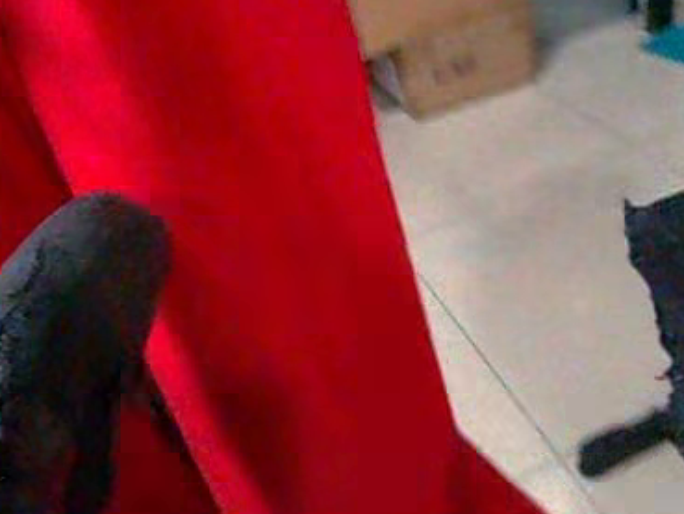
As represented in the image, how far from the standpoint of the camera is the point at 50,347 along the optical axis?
2.74 inches

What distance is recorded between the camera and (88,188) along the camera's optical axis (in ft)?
0.368

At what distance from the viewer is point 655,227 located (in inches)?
3.61

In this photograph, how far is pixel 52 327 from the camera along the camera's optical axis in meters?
0.071

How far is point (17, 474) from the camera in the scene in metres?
0.064

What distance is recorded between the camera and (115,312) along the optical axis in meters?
0.080

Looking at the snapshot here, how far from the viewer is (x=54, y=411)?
0.223ft

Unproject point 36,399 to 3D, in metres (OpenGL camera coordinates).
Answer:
(-0.027, -0.012, -0.066)

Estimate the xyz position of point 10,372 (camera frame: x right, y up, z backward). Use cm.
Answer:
(-2.9, -1.0, -6.5)

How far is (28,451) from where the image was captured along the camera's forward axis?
6.5 centimetres

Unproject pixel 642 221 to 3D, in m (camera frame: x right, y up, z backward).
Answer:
(0.039, 0.005, -0.095)

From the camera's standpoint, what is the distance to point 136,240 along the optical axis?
0.301ft
